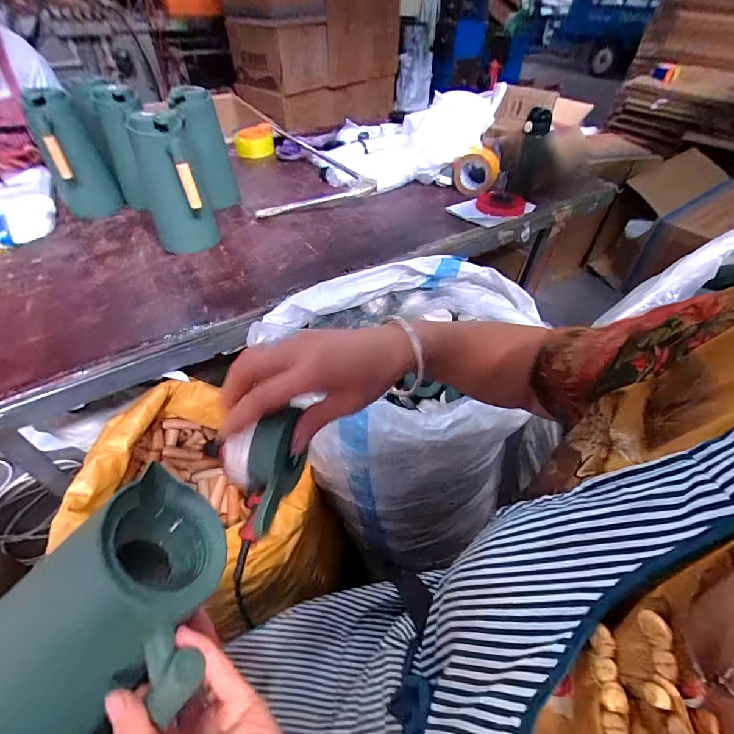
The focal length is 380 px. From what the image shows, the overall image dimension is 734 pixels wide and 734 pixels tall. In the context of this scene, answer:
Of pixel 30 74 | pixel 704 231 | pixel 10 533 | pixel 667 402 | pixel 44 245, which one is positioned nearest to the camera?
pixel 667 402

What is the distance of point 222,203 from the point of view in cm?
96.6

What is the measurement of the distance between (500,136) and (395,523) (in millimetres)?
1070

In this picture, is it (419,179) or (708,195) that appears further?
(708,195)

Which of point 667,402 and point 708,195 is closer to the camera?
point 667,402

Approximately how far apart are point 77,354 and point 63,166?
539mm

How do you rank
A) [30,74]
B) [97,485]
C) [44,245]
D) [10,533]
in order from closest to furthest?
[97,485]
[44,245]
[10,533]
[30,74]

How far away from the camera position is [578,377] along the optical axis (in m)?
0.31

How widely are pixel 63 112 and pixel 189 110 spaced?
29.0cm

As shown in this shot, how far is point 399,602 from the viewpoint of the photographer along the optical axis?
0.43 m

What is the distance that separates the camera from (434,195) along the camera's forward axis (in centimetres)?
111.4

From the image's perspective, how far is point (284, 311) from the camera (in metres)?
0.71

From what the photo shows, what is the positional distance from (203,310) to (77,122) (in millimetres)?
630

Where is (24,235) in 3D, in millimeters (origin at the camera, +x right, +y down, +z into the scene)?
(-815, -312, 898)

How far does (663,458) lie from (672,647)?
0.290 ft

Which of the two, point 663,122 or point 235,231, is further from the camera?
point 663,122

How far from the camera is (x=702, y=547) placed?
15.7 cm

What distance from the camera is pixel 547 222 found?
1096 mm

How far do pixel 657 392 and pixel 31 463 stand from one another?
2.860 feet

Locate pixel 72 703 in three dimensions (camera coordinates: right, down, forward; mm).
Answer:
(-219, 251, 281)

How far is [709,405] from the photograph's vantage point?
19.4 cm

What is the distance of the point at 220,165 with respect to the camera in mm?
967

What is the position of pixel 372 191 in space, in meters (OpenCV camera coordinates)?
(0.014, -0.466, 1.005)
